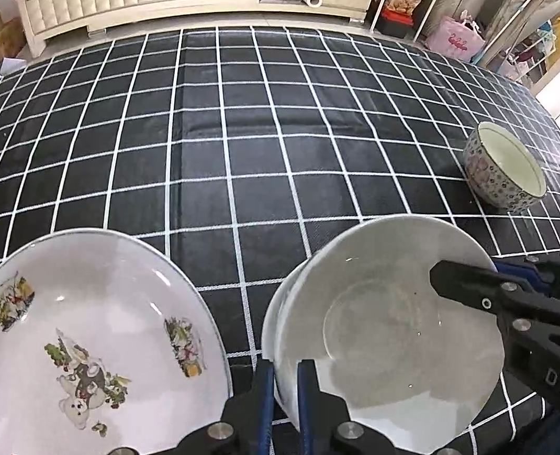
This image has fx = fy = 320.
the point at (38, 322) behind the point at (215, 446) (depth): 8.6 cm.
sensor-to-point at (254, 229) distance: 22.9 cm.
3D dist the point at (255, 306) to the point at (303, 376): 10.6 cm.
